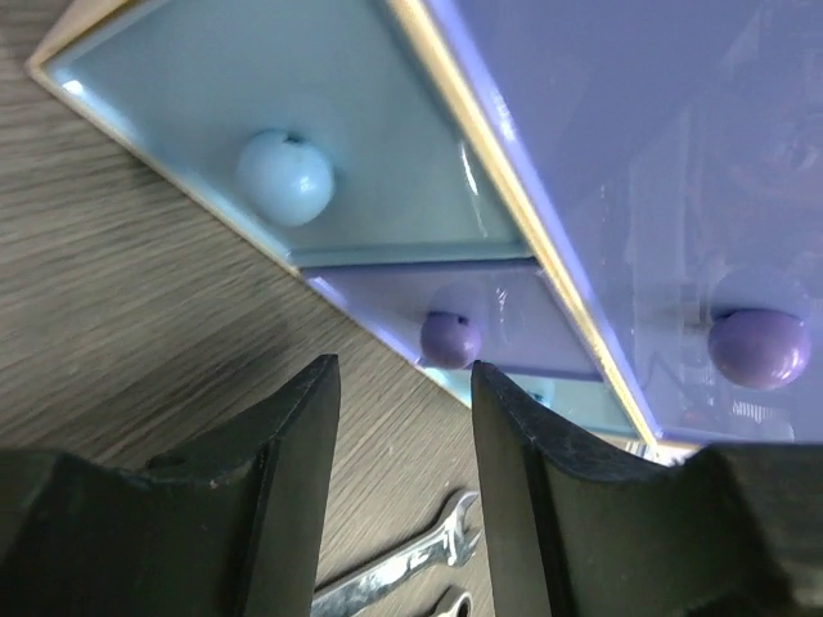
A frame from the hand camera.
In this image, would the blue drawer knob @ [450, 339] be right or left of the light-blue knob @ [284, 178]?
Answer:
right
With respect to the blue drawer knob @ [450, 339], where is the light-blue knob @ [284, 178] in depth from the camera: farther or closer?
Answer:
closer
Which way in the image, up or down, should the robot move the blue drawer knob @ [450, 339] to put it at the light-blue knob @ [284, 178]?
Answer:
up
